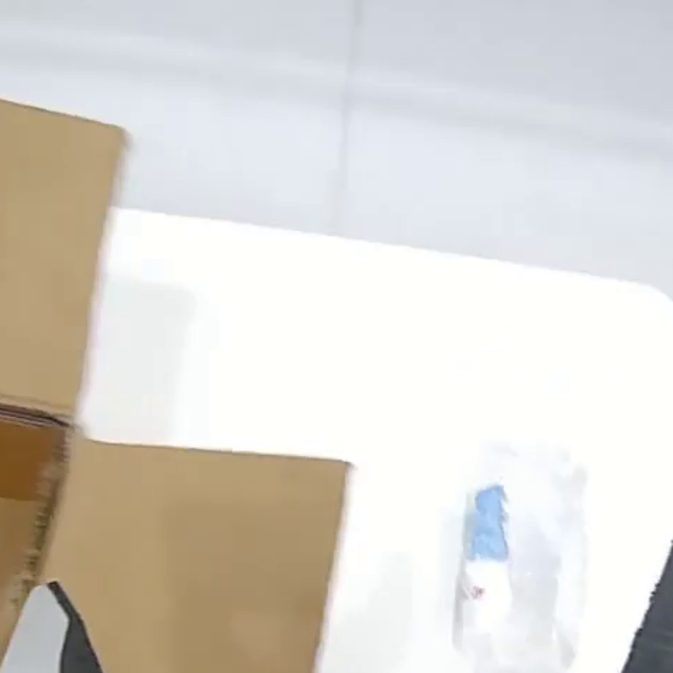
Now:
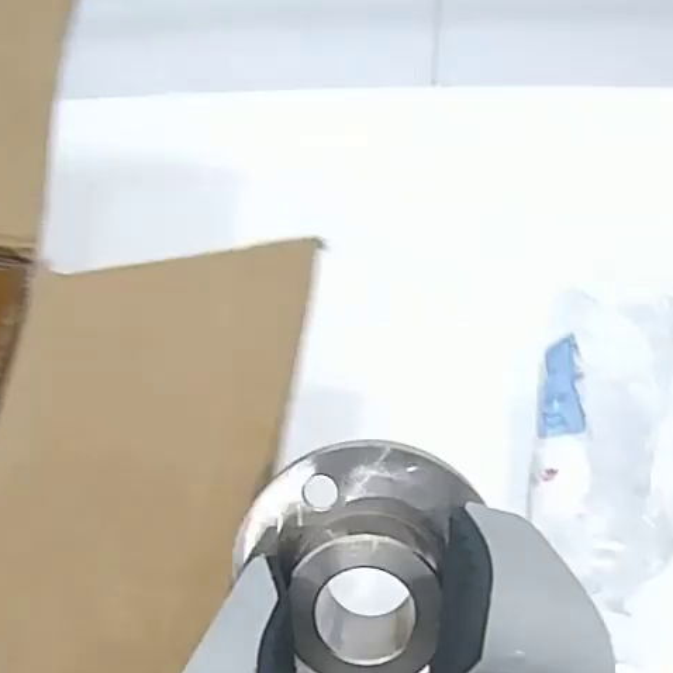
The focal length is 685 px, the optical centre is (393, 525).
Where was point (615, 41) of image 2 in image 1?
[501, 153]
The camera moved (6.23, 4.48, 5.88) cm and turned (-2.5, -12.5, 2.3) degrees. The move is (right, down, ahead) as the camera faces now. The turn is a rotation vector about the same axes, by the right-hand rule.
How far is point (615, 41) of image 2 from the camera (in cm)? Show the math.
In image 1: (501, 153)
Lens distortion: too large to triangulate
Depth by eye ≈ 106.3 cm
